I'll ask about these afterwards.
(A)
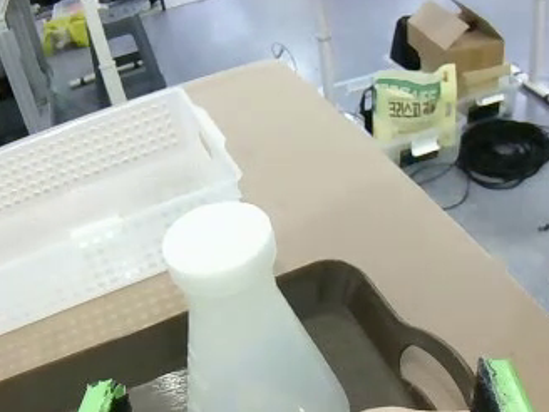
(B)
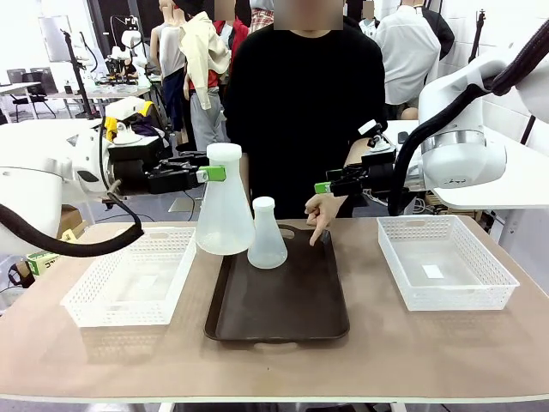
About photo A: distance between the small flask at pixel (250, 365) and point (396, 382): 0.148 m
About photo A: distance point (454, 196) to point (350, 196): 1.428 m
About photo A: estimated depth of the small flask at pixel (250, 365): 0.284 m
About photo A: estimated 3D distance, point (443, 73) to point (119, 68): 1.672 m
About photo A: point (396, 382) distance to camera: 0.391 m
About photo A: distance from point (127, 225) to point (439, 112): 1.559 m
